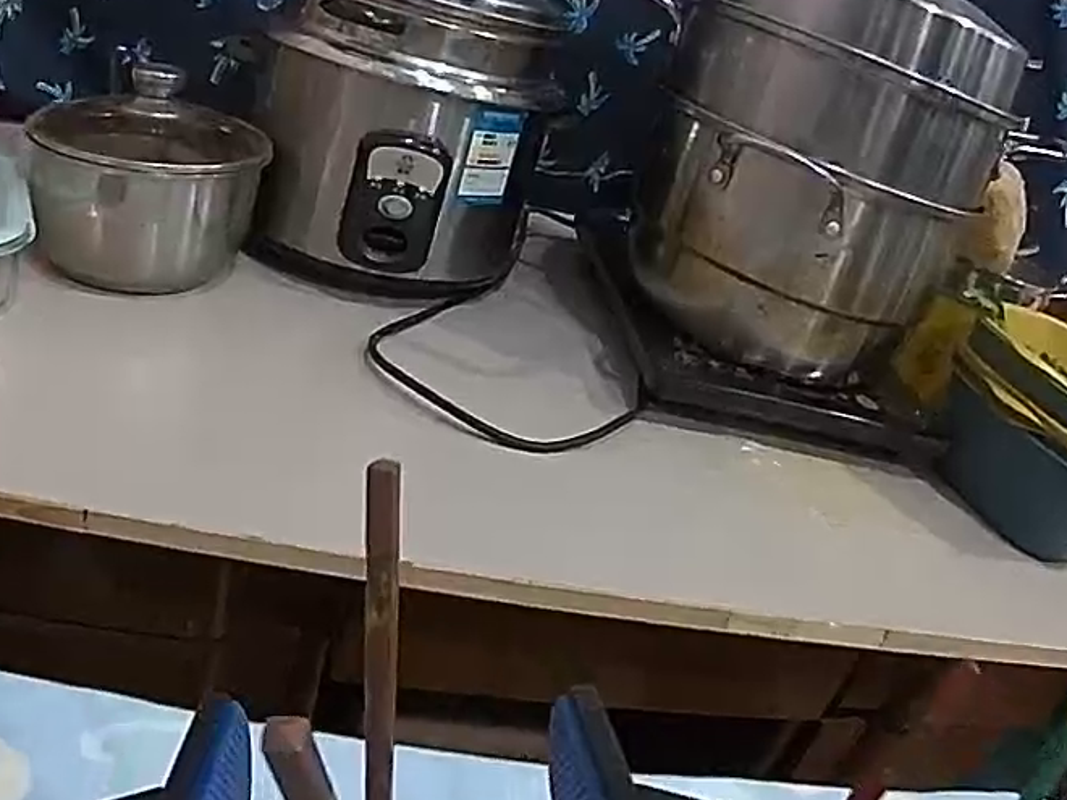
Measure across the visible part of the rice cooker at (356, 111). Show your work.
Physical size: about 22.1 cm
Endpoints: (259, 95), (538, 141)
Size in pixels = sqrt((538 - 259)^2 + (141 - 95)^2) = 283 px
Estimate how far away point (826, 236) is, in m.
0.646
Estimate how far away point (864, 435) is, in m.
0.734
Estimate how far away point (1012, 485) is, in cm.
67.5
